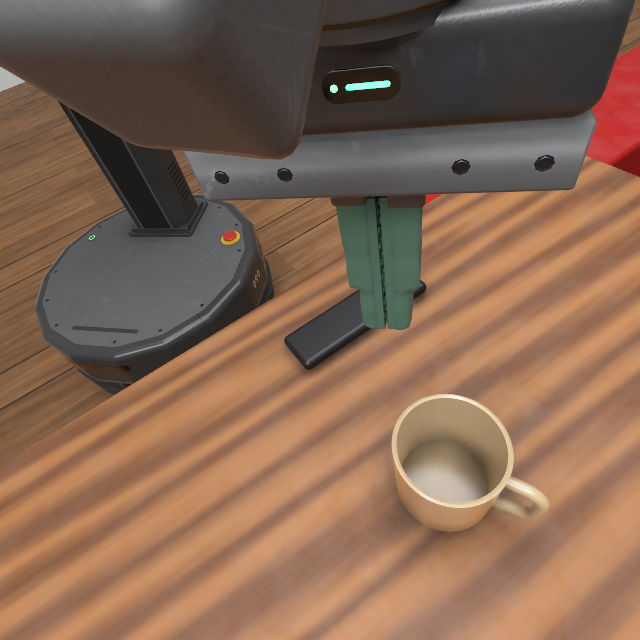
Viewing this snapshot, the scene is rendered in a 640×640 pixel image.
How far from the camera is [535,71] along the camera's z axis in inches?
3.67

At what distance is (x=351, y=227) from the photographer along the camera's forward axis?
15.5cm

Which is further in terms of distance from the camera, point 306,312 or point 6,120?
point 6,120

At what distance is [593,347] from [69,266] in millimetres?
1123

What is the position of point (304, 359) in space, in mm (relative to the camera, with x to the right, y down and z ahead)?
(-19, 48, 519)

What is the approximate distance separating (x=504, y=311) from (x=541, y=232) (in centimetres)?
16.0

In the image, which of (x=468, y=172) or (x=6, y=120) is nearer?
(x=468, y=172)

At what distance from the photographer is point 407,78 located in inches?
3.90

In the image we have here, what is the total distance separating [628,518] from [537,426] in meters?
0.104

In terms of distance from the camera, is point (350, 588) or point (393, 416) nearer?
point (350, 588)

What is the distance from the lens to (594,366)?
47.1 centimetres

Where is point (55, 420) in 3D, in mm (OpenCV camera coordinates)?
(-683, 260, 1092)

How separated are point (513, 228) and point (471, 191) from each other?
56.5cm

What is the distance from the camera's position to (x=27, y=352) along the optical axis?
49.51 inches

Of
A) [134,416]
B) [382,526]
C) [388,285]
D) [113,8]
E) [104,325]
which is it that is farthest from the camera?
[104,325]

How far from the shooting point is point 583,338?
1.623 feet

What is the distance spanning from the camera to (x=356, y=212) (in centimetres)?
14.9

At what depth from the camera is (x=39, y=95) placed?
2.578m

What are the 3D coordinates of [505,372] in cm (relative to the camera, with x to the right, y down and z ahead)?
(21.3, 6.0, 48.4)

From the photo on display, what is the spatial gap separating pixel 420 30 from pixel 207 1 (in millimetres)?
81

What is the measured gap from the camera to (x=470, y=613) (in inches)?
14.00

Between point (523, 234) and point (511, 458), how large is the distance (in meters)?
0.390

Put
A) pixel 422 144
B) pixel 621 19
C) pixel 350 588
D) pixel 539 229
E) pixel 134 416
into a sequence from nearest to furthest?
pixel 621 19, pixel 422 144, pixel 350 588, pixel 134 416, pixel 539 229
